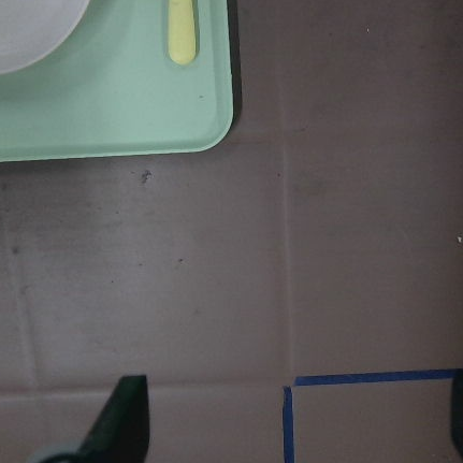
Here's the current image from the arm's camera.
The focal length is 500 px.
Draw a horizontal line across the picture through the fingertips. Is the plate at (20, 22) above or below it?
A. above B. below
A
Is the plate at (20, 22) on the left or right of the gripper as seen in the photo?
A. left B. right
A
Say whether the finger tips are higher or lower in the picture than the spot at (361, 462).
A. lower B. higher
B
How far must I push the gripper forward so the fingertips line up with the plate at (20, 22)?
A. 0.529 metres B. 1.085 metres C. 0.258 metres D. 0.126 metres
C
